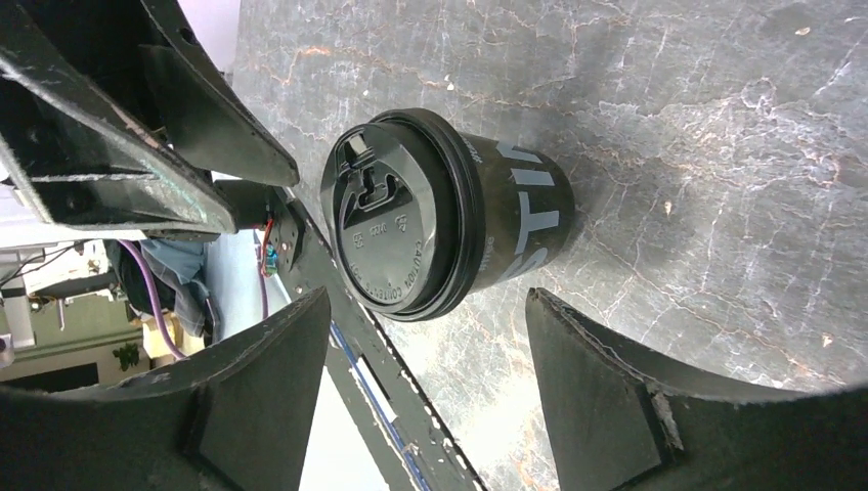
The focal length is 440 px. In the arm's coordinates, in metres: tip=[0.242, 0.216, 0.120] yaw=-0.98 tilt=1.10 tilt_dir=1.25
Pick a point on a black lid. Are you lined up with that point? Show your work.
Black lid: pixel (390, 204)
Spot straight below the gripper: (473, 288)
Gap right in the image ≈ -0.030 m
Gap up in the image ≈ 0.031 m
Image right, in the arm's axes = (cos(yaw), sin(yaw)) = (cos(-0.98), sin(-0.98)) = (0.557, -0.830)
Image up, in the arm's axes = (-sin(yaw), cos(yaw)) = (0.830, 0.557)
Move = gap right × image right + gap up × image up = -0.030 × (0.557, -0.830) + 0.031 × (0.830, 0.557) = (0.009, 0.042) m
Target = tip + move = (0.242, 0.216) + (0.009, 0.042) = (0.251, 0.258) m
Distance to move = √(0.009² + 0.042²) = 0.043 m
Lined up (within 0.02 m)? 0.043 ≥ 0.02, so no
